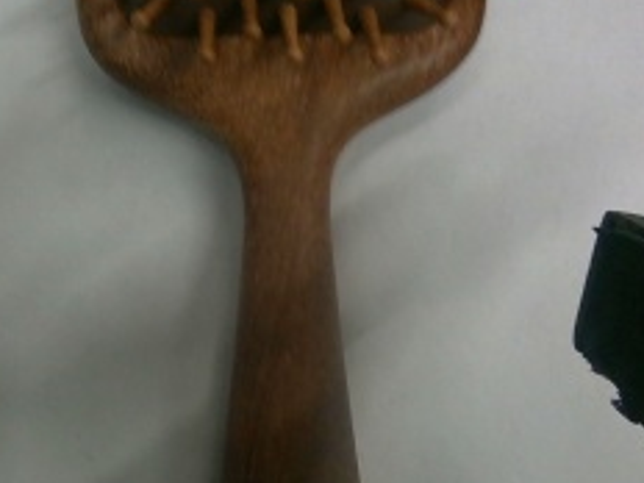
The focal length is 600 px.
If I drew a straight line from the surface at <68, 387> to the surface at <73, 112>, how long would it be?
2.4 inches
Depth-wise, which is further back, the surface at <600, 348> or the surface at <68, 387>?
The surface at <68, 387>
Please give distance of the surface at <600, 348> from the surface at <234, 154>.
2.7 inches
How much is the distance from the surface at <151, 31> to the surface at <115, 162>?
1.2 inches
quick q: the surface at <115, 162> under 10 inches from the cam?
Yes
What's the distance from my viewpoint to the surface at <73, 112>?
4.8 inches
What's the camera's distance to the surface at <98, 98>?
4.9 inches
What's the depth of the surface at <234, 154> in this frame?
4.6 inches
